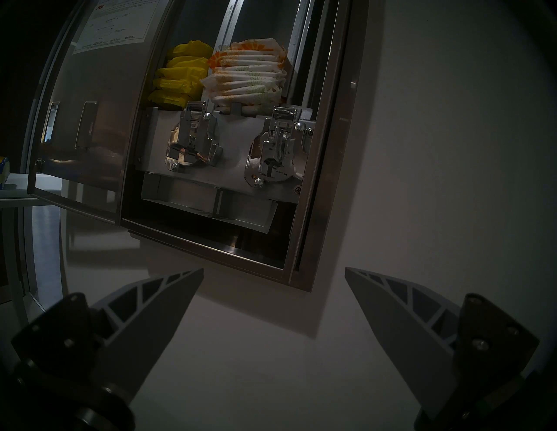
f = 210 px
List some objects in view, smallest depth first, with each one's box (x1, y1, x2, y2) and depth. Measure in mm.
metal vending machine: [27, 0, 368, 291], 275 mm
yellow wrapped packet: [167, 40, 213, 59], 283 mm
yellow wrapped packet: [166, 56, 209, 71], 284 mm
yellow wrapped packet: [156, 67, 208, 81], 285 mm
yellow wrapped packet: [153, 78, 203, 100], 287 mm
yellow wrapped packet: [148, 90, 192, 109], 308 mm

